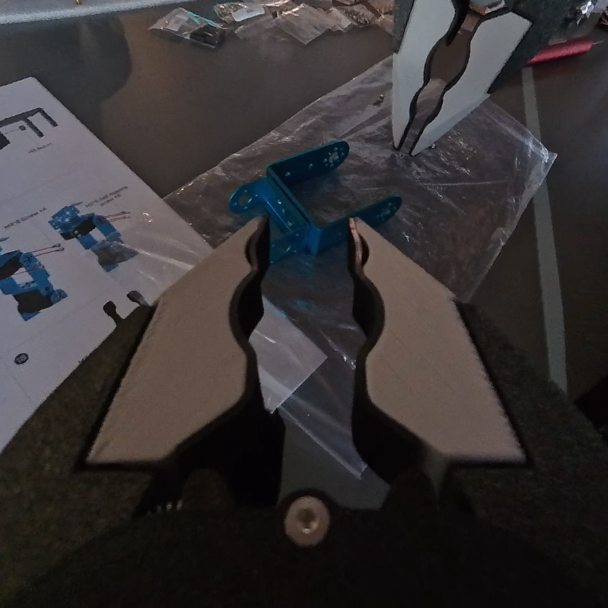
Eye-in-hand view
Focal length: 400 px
the blue metal U-bracket near (291, 210) camera distance:
220 millimetres.
the spot at (540, 10) camera distance:
194 millimetres.
the spot at (90, 309) camera distance:
201 millimetres.
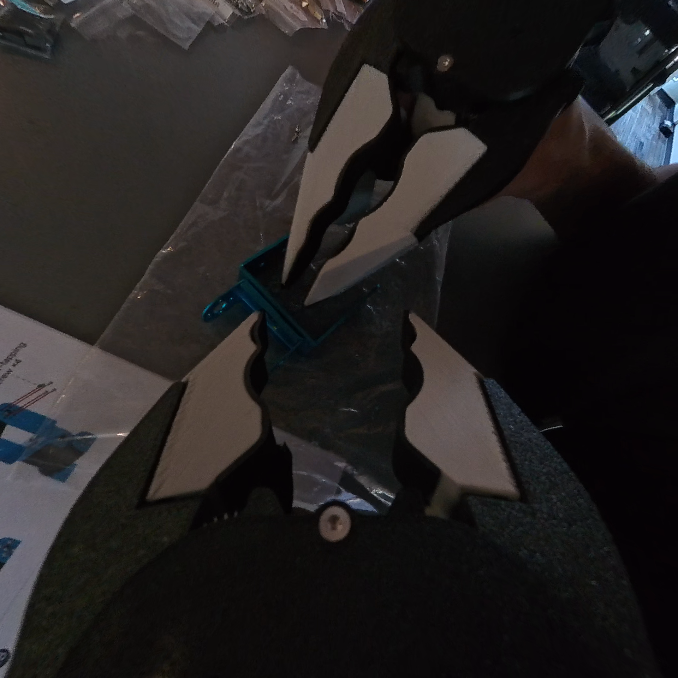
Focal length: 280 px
the white instruction sheet near (73, 385) camera distance:
124 millimetres.
the blue metal U-shaped bracket near (290, 330) camera distance:
144 millimetres.
the spot at (447, 9) camera distance:
106 millimetres.
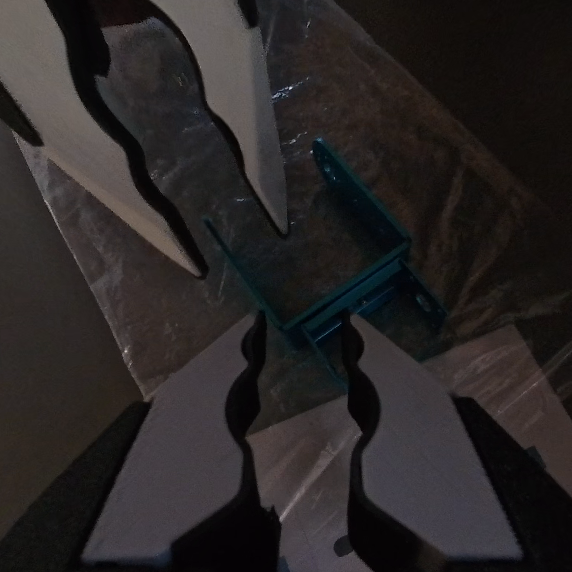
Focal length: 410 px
the spot at (149, 442) camera distance:
79 millimetres.
the spot at (290, 69) camera distance:
223 millimetres.
the spot at (176, 267) camera distance:
189 millimetres.
